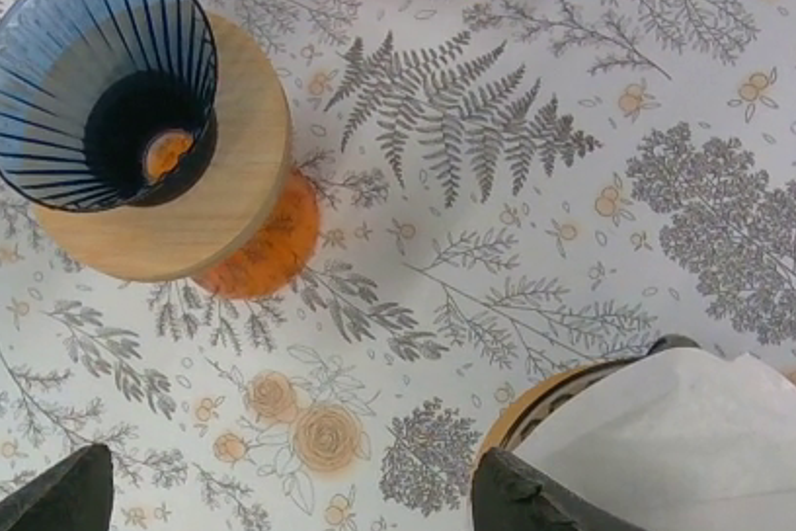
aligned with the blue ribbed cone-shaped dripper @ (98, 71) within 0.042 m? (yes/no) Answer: No.
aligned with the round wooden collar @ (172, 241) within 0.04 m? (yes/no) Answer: No.
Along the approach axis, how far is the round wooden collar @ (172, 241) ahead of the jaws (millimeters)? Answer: Roughly 162 mm.
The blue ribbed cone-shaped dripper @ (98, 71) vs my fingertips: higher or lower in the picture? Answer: Higher.
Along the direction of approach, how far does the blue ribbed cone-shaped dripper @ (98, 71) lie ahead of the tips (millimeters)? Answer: Roughly 219 mm.
